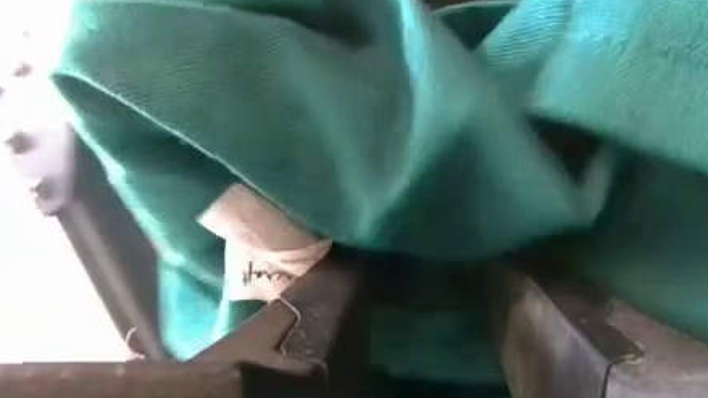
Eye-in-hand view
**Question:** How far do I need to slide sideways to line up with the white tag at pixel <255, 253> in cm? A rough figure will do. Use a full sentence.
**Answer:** Seen from the wrist camera, the white tag at pixel <255, 253> is offset from the fingertips by 3 centimeters to the left.

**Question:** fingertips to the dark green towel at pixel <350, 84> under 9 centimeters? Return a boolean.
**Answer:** True

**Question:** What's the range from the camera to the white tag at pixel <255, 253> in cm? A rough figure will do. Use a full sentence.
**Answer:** The distance from the camera to the white tag at pixel <255, 253> is 9 centimeters.

